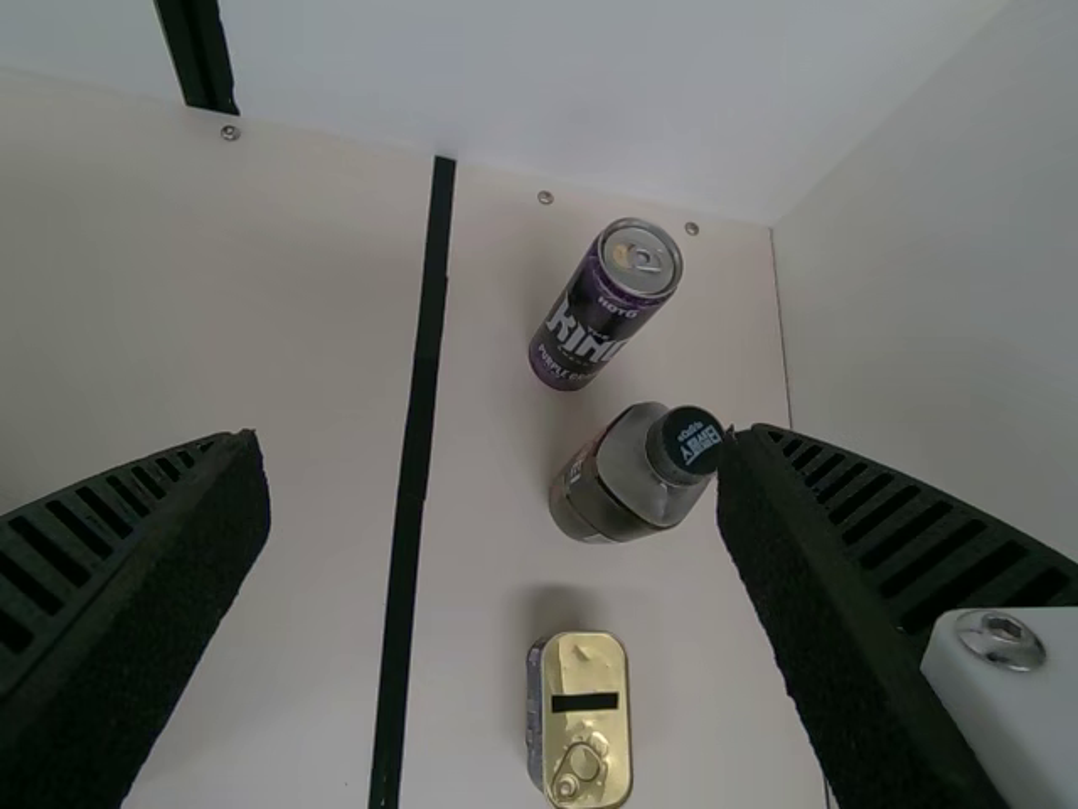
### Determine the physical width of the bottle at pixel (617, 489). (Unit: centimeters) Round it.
7 centimeters

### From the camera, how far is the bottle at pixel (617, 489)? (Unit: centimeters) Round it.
37 centimeters

